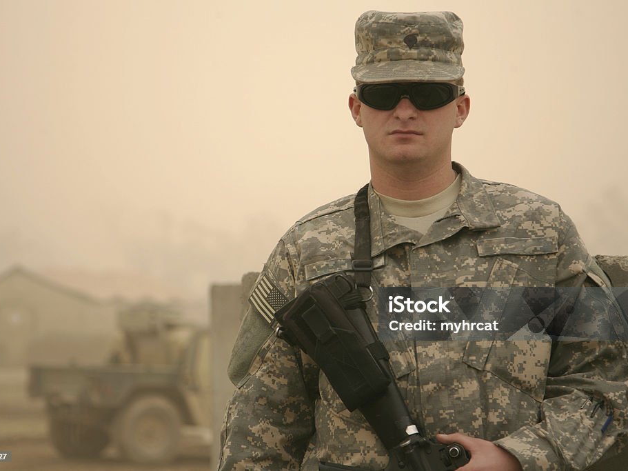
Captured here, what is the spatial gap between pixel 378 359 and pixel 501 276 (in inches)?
15.6

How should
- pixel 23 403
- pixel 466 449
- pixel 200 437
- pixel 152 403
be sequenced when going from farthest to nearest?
pixel 23 403
pixel 200 437
pixel 152 403
pixel 466 449

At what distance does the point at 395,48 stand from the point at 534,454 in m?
1.19

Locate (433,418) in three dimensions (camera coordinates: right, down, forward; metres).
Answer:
(0.30, 0.46, 4.52)

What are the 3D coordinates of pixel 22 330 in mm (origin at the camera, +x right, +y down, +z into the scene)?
(-7496, 2446, 45919)

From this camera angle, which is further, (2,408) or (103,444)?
(2,408)

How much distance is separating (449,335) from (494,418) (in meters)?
0.26

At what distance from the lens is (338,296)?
4.71 meters

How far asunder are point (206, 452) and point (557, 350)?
2952 cm

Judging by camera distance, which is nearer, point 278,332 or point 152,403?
point 278,332

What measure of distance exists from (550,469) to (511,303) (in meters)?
0.51

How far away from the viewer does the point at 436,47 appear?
4.82 meters

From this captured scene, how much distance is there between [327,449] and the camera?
4.75 meters

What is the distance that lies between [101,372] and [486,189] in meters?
16.1

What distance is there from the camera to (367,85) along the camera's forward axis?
478cm

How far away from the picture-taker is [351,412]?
4692 millimetres

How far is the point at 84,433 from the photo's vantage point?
2518 centimetres

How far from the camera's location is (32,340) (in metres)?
45.0

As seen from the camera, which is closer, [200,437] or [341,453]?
[341,453]

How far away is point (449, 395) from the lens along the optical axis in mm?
4513

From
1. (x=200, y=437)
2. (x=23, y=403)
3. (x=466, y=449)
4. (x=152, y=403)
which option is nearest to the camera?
(x=466, y=449)

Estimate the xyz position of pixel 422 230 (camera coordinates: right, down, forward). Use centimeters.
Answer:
(29, -1, 485)

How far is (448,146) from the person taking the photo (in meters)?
4.85
